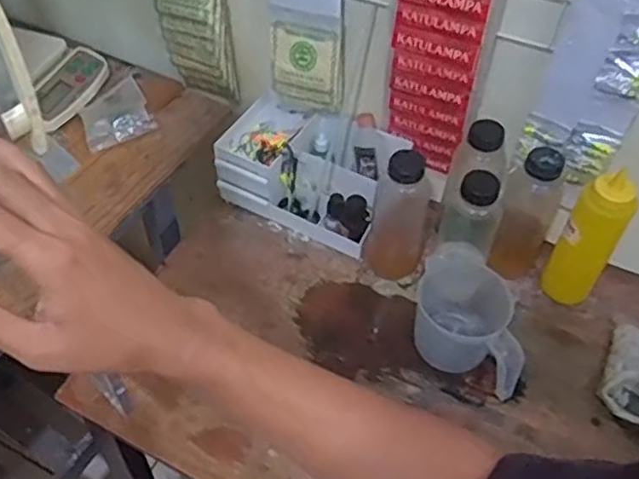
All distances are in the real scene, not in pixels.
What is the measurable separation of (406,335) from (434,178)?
228mm

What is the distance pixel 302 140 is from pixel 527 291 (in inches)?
14.09

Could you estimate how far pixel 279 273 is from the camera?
0.882 m

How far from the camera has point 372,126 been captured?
0.905 metres

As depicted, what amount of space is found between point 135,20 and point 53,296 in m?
0.747

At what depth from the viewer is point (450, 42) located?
2.442ft

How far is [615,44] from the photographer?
67.2cm

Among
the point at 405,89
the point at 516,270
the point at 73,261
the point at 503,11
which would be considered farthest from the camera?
the point at 516,270

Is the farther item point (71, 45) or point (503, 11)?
point (71, 45)

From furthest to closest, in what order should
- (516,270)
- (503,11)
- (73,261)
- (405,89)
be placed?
(516,270) → (405,89) → (503,11) → (73,261)

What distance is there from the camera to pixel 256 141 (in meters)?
0.916

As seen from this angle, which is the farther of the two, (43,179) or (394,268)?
(394,268)

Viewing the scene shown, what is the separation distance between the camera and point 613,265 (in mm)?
907

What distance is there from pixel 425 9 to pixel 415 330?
1.203 feet

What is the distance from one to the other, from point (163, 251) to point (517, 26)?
0.572 m

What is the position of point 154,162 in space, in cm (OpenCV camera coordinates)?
(-21.8, -10.2, 88.2)

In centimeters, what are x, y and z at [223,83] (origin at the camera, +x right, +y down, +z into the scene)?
(-13.7, -22.2, 95.3)

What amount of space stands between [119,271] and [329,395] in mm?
140

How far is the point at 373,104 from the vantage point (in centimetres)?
88.9

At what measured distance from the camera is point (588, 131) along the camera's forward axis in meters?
0.754

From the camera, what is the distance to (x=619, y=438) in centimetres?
76.4

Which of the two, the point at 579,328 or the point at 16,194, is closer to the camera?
the point at 16,194

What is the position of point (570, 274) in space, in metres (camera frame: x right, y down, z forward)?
(0.296, 0.040, 0.827)
